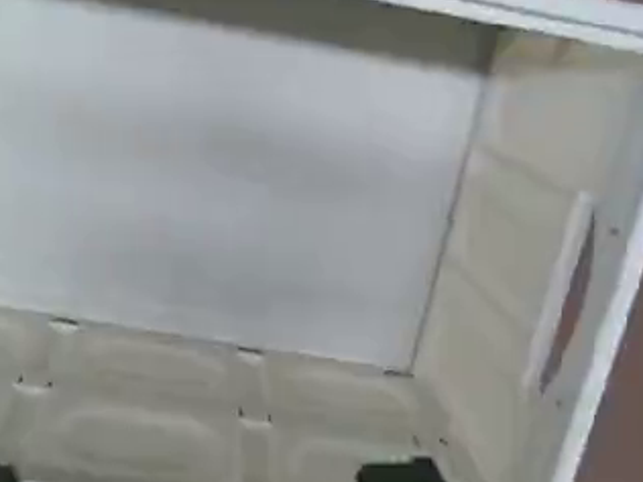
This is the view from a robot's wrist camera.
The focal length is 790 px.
[request] Give me the direct distance from the surface at (x=564, y=419) to the surface at (x=434, y=25).
[reply] Just about 25.6 centimetres.
[request] Determine whether the surface at (x=564, y=419) is positioned at a distance of less than 70 centimetres from the camera.
[reply] yes
[request] checking depth order, the surface at (x=562, y=434) or the surface at (x=176, y=210) nearer the camera?
[reply] The surface at (x=562, y=434) sits closer.
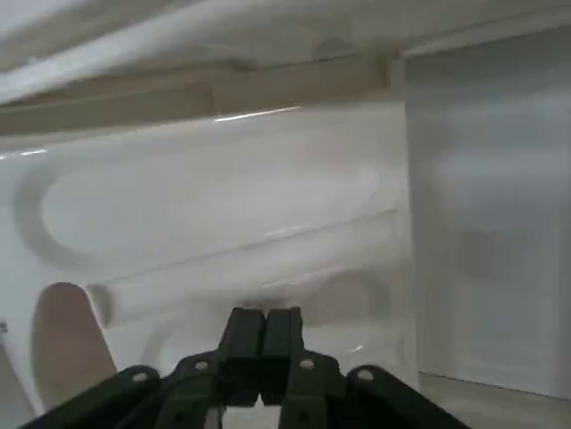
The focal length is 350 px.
[request] Give me the direct distance from the surface at (x=445, y=224) to the surface at (x=496, y=302).
[reply] Just about 6.3 centimetres.
[request] Determine whether the surface at (x=461, y=172) is positioned at a distance of less than 8.7 centimetres from the camera.
[reply] no
[request] checking depth order, the surface at (x=496, y=302) or the surface at (x=514, y=79) nearer the camera?
[reply] The surface at (x=514, y=79) sits closer.
